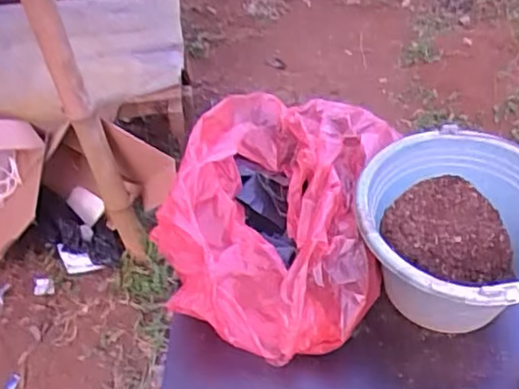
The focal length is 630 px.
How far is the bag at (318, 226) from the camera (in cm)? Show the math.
Edges: (271, 94), (271, 364)
Physical size ≈ 34.6 cm
Apparent size = 364 - 94 = 270 px
Distance from the camera = focal length * physical size / apparent size = 630 * 34.6 / 270 = 80.7 cm
